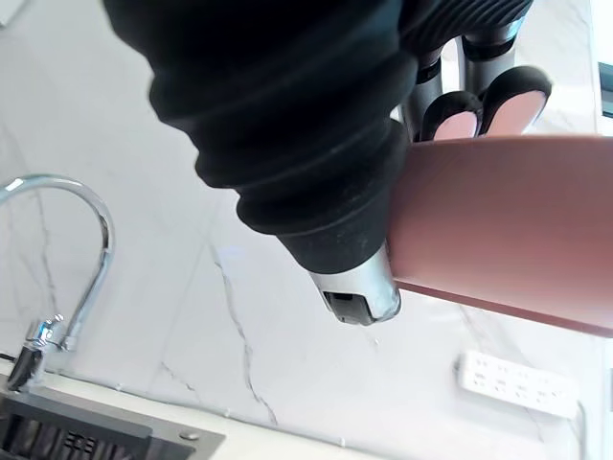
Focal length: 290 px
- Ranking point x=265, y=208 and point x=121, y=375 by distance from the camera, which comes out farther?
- point x=121, y=375
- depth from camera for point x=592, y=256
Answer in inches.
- 2.8 inches
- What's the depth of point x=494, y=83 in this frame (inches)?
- 4.7 inches
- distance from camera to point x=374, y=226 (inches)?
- 2.8 inches
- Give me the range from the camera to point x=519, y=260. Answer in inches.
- 3.0 inches
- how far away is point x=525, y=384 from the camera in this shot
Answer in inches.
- 18.3 inches
